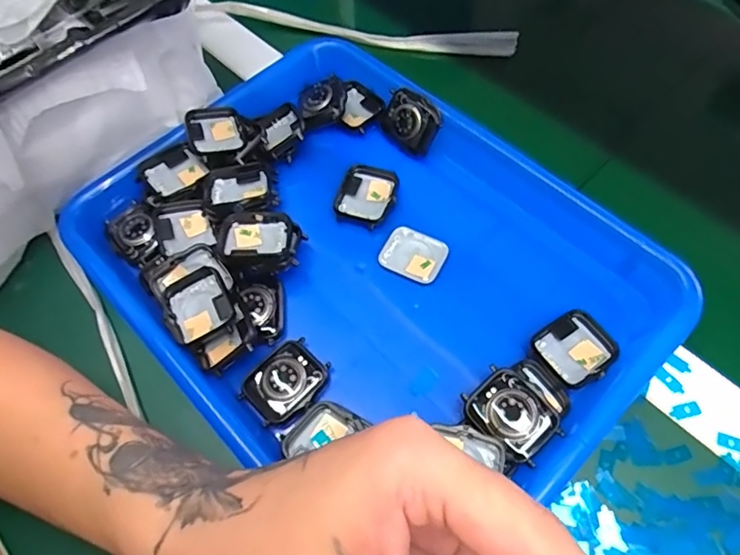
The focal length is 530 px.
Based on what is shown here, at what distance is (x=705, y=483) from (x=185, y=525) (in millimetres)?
257

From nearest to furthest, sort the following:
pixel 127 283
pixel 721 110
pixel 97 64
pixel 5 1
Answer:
pixel 5 1, pixel 97 64, pixel 127 283, pixel 721 110

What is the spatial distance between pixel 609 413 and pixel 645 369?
1.26 inches

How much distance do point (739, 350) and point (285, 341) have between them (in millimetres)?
987

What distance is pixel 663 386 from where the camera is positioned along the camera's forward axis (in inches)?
11.65

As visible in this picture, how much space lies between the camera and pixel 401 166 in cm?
36.9

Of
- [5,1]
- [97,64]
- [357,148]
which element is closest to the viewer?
[5,1]

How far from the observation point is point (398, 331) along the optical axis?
1.057 ft

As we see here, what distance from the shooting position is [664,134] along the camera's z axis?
98.6cm

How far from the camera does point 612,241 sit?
31.4 centimetres

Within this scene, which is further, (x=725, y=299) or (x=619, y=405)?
(x=725, y=299)

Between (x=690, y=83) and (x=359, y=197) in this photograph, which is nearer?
(x=359, y=197)

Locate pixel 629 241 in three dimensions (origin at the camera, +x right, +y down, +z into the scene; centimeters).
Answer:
(15.5, -2.2, 31.1)

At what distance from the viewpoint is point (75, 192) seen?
1.151 feet

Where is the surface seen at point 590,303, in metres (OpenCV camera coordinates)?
(0.131, 0.015, 0.311)

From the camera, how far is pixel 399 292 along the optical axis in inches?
12.95

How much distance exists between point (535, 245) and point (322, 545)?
24.1 centimetres

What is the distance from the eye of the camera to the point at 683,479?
0.273 m

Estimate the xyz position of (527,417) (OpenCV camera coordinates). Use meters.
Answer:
(0.080, 0.071, 0.268)

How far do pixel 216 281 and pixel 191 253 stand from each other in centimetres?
2.6

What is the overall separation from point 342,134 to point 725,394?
0.959 feet

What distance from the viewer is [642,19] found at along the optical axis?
76.56 inches

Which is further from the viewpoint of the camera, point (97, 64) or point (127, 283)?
point (127, 283)
